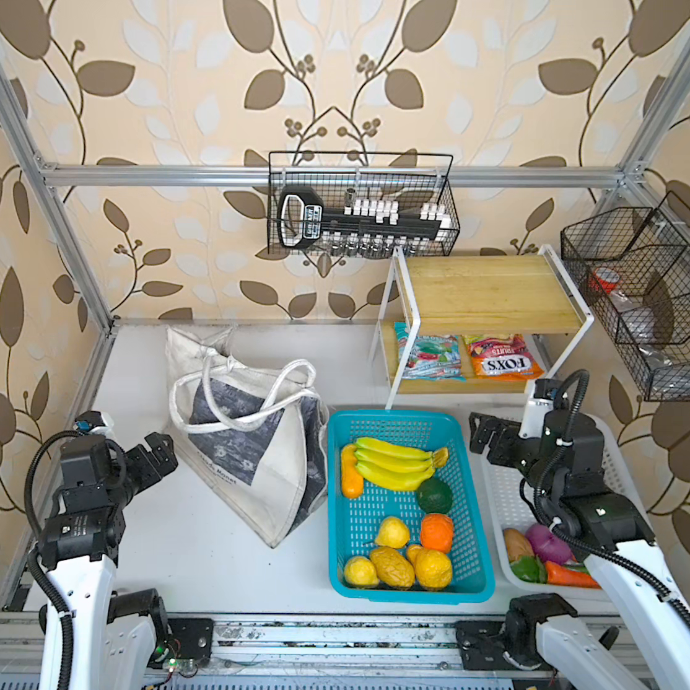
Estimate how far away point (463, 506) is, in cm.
82.6
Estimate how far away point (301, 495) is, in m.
0.808
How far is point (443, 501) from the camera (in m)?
0.855
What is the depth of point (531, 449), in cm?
65.1
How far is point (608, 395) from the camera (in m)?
1.015
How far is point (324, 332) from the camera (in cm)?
123.4
